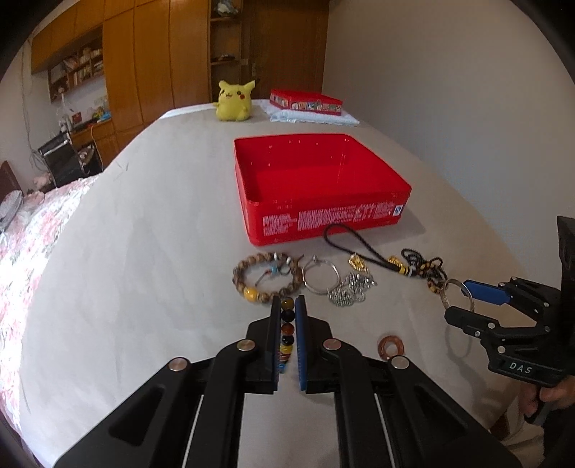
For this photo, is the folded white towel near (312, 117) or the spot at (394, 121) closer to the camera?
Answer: The folded white towel near (312, 117).
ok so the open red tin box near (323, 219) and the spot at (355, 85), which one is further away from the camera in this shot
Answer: The spot at (355, 85).
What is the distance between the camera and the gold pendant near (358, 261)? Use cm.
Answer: 26.8 cm.
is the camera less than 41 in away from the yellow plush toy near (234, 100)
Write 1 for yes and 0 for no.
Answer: 1
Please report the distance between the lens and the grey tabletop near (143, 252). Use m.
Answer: 0.262 m.
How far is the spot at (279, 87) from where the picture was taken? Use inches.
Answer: 86.8 in.
